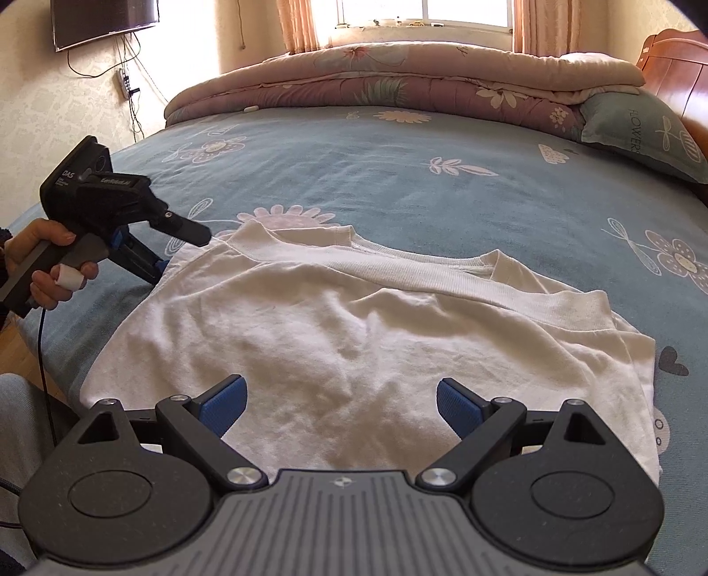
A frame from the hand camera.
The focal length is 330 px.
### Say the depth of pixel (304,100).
Roughly 94.9 centimetres from the viewpoint.

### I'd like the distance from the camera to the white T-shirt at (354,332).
It's 22.3 centimetres away.

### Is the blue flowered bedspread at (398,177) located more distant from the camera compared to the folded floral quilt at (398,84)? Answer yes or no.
no

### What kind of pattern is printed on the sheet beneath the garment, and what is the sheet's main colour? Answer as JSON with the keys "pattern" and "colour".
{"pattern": "floral", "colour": "blue-grey"}

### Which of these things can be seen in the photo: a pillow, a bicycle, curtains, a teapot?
A pillow and curtains

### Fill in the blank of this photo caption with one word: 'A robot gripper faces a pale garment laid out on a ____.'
Bed

